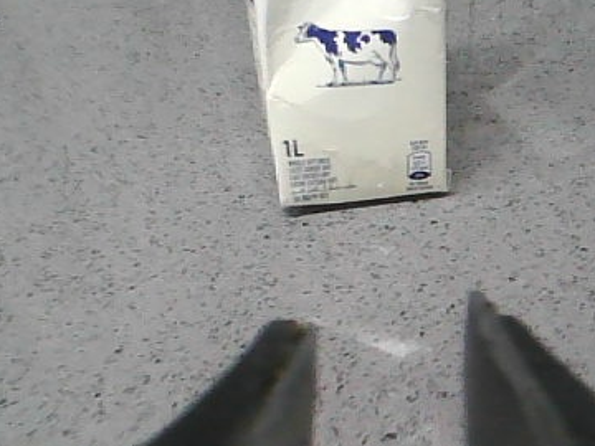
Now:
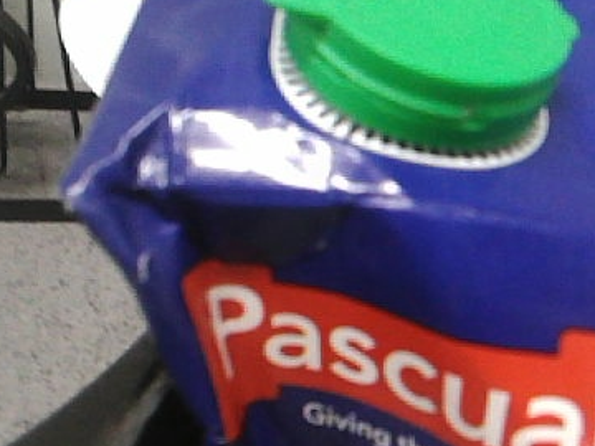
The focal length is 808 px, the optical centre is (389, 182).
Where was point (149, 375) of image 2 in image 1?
on the gripper
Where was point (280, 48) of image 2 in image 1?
out of view
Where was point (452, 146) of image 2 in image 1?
out of view
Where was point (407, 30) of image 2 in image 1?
out of view
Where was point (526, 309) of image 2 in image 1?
out of view
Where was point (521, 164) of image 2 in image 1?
out of view
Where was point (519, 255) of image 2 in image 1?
out of view
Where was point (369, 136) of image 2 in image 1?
out of view
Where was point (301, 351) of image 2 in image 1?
out of view
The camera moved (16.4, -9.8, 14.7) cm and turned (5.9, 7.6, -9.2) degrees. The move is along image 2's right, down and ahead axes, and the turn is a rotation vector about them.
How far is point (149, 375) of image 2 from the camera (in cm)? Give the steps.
Match in image 1: it moves with the camera, so can't triangulate
Depth by eye ≈ 9.2 cm
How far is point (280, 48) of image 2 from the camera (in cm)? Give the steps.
Match in image 1: out of view, so can't triangulate
Depth by eye ≈ 7.7 cm
